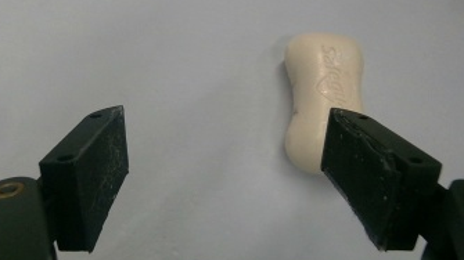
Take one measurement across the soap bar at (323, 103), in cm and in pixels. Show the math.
Actual size ≈ 3.7 cm
Edge pixels: (294, 103), (360, 103)
Size in the image = 360 − 294 = 66 px
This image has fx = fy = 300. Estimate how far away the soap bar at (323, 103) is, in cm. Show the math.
Depth = focal length × actual size / size in the image = 300 × 3.7 / 66 = 16.8 cm
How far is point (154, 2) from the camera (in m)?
0.22
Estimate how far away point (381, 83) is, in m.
0.22
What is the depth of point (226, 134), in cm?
19.1
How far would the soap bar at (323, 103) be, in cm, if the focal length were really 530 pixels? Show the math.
Depth = focal length × actual size / size in the image = 530 × 3.7 / 66 = 29.7 cm
